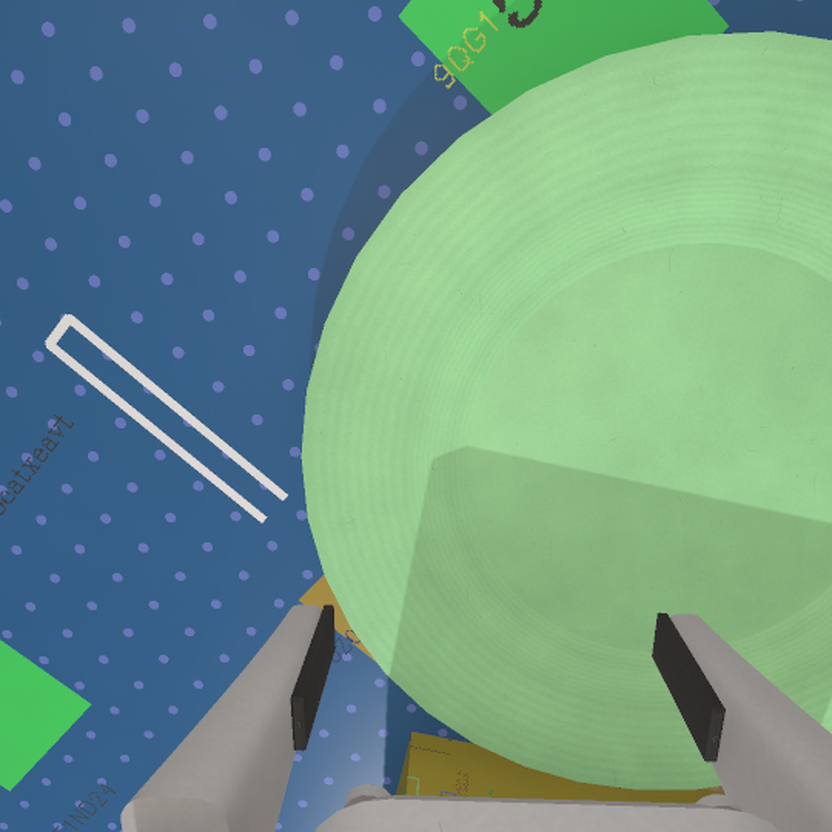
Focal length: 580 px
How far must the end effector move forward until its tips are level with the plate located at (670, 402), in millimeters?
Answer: 97 mm
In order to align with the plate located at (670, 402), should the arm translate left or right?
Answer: right
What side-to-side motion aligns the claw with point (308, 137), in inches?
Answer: 2.1 in to the left
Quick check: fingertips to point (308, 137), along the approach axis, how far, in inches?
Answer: 4.0 in
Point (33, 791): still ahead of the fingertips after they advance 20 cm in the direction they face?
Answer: no
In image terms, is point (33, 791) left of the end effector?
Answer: yes
